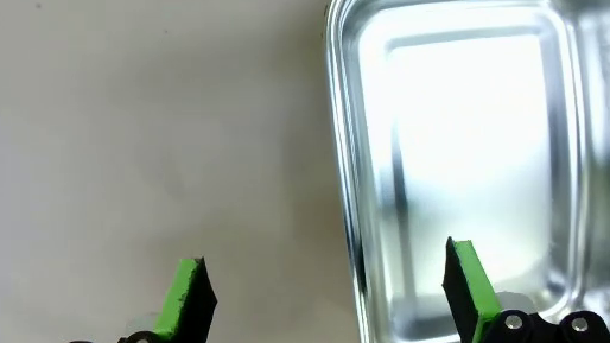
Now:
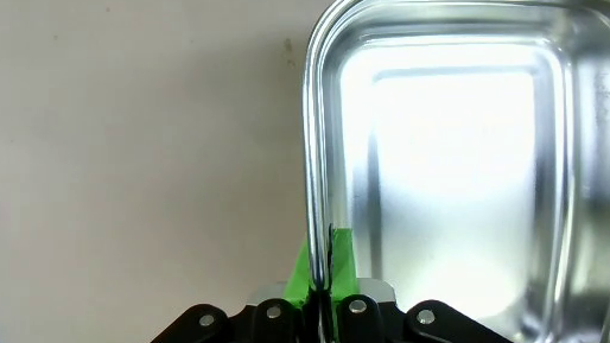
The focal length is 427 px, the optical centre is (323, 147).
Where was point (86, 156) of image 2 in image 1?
[45, 229]
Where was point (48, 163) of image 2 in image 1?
[0, 242]
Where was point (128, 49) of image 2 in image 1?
[76, 57]
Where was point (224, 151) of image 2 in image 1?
[252, 203]
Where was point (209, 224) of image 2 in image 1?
[245, 315]
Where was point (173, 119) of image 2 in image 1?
[162, 160]
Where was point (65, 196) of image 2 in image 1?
[33, 286]
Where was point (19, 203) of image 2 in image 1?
out of view
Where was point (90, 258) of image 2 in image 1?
out of view
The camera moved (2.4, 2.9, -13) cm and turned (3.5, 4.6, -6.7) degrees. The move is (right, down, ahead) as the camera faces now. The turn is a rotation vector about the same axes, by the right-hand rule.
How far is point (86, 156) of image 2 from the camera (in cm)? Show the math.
In image 1: (45, 229)
Lens distortion: too large to triangulate
Estimated depth ≈ 30.5 cm
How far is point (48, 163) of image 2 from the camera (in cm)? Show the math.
In image 1: (0, 242)
Lens distortion: too large to triangulate
Estimated depth ≈ 30.1 cm
